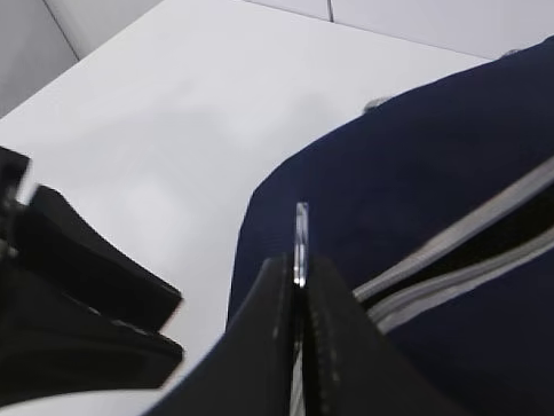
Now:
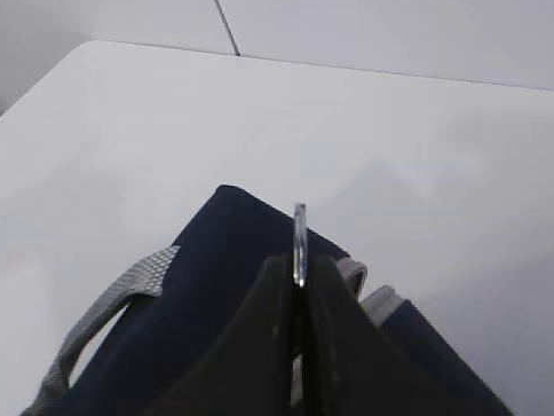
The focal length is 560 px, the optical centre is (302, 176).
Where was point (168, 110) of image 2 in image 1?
[262, 62]
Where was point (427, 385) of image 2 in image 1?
on the gripper
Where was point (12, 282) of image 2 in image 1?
[106, 192]
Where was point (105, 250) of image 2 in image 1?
[196, 177]
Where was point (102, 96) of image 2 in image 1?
[199, 41]
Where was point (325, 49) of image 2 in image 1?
[421, 26]
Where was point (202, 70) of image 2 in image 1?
[297, 29]
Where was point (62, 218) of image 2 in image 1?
[156, 143]
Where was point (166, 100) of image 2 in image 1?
[260, 52]
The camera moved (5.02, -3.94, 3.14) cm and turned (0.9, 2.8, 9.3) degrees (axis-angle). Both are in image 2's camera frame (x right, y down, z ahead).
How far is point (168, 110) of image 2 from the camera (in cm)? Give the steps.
In image 1: (262, 62)
Lens distortion: small
With the camera's turn undone = (262, 62) rotated by (-0.9, -2.8, -9.3) degrees = (217, 81)
Disparity in x = 217 - 168 = 49 px
Pixels from centre = 217 - 302 = -85 px
Depth = (focal length * move right - pixels from centre * move ahead) / disparity = (560 * 5.02 - (-85) * 3.14) / 49 = (2811.2 - (-266.9)) / 49 = 3078.1 / 49 = 62.8 cm
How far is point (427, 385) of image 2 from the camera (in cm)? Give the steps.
In image 1: it moves with the camera, so can't triangulate
Depth by eye: about 7.3 cm
